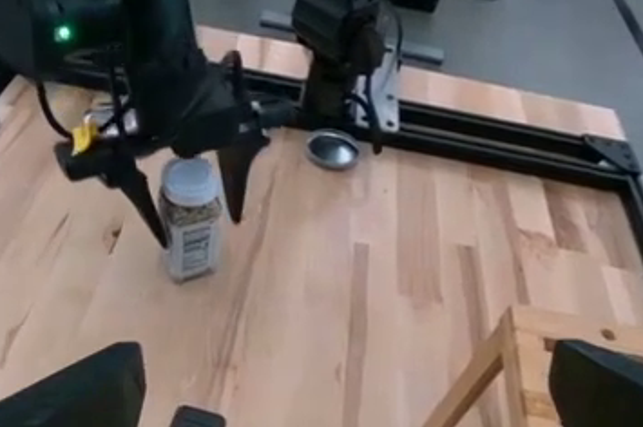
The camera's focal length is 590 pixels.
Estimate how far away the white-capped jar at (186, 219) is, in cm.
45.5
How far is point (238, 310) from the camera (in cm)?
51.1
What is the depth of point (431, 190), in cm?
65.0
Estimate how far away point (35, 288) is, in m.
0.495
